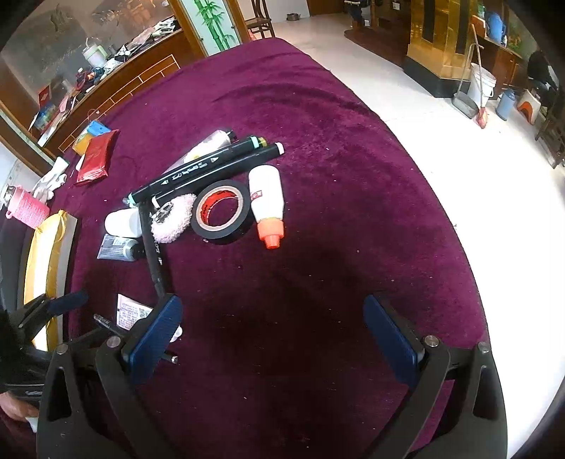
From where this photo was taken, how far away is the spot at (385, 143) (metres)? Digits only.
0.191
distance camera the spot at (117, 202)
(Unit: metres) Digits only.
0.268
Is the spot at (429, 283) further away from the camera than the spot at (149, 100)? Reply YES or NO.
NO
What's the camera depth reading for the spot at (263, 188) (metres)? Digits only.
0.178
Which is nearer in depth, the spot at (125, 186) or the spot at (401, 285)?
spot at (401, 285)
In the actual world, the spot at (149, 100) is how far from the spot at (401, 285) (metres)? Digits only.
0.608
